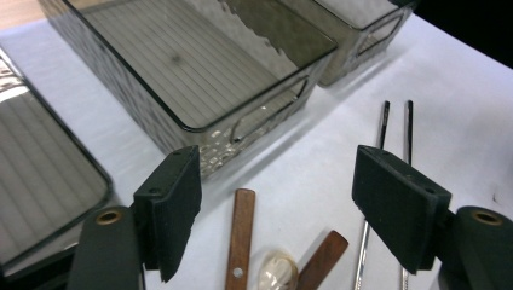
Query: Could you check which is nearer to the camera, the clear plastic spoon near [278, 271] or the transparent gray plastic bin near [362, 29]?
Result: the clear plastic spoon
